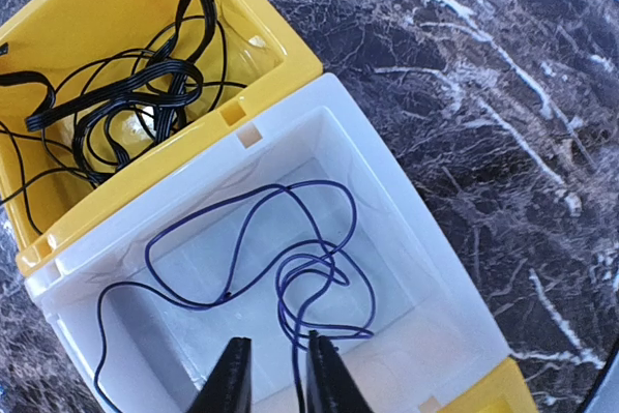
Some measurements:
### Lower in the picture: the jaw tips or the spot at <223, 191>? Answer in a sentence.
The jaw tips are lower in the picture.

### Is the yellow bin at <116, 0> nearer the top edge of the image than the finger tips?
Yes.

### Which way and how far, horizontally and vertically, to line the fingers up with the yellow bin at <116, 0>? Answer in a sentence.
In its own frame, the gripper should go toward the yellow bin at <116, 0> by 0.087 m to the left and 0.100 m up.

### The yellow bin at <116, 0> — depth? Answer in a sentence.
The range from the camera to the yellow bin at <116, 0> is 0.160 m.

